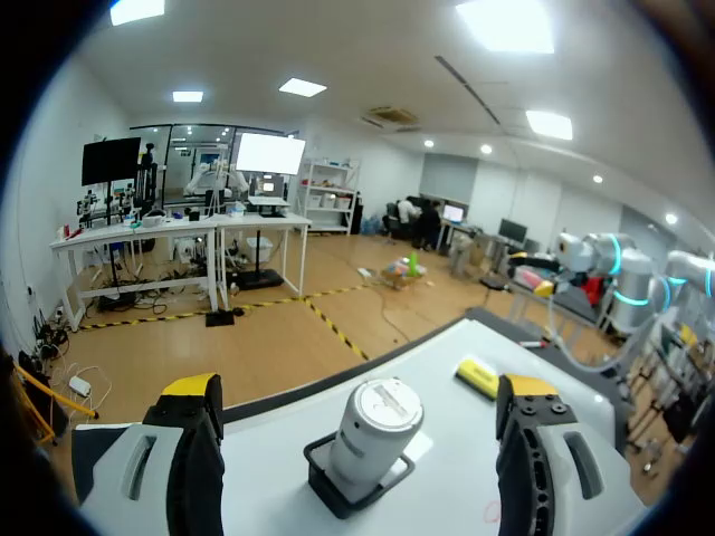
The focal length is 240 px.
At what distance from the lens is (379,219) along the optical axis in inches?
218.58

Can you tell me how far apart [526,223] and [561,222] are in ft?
2.50

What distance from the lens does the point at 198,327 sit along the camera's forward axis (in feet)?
4.73

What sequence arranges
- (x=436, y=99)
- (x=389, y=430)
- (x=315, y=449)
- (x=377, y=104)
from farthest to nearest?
(x=377, y=104) → (x=436, y=99) → (x=315, y=449) → (x=389, y=430)

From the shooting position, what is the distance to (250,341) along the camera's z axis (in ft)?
4.89

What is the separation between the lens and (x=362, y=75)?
2176 millimetres

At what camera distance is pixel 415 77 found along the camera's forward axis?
2.01 m

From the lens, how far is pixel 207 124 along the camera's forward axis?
3.56 meters

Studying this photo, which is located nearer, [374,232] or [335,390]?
[335,390]

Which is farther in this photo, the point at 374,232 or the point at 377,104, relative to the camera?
the point at 374,232

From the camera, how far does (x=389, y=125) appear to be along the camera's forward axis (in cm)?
411.6

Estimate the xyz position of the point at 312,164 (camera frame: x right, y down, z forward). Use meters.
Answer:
(-0.957, -2.106, 4.049)

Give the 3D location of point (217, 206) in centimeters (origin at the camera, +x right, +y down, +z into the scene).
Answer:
(-168.3, -81.2, 227.9)

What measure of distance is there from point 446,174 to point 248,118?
15.640 feet

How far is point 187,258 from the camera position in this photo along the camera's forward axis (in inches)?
92.32

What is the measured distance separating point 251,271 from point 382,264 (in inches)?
78.10

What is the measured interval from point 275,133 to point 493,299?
5.60 meters

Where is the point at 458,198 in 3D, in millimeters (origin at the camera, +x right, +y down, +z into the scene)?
(2133, -1743, 4785)

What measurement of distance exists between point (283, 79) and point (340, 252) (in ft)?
9.69

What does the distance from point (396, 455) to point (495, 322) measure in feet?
2.34

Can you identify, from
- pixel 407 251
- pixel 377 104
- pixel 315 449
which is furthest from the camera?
pixel 407 251

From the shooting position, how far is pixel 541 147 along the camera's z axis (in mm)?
2471

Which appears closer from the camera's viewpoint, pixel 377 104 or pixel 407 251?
pixel 377 104
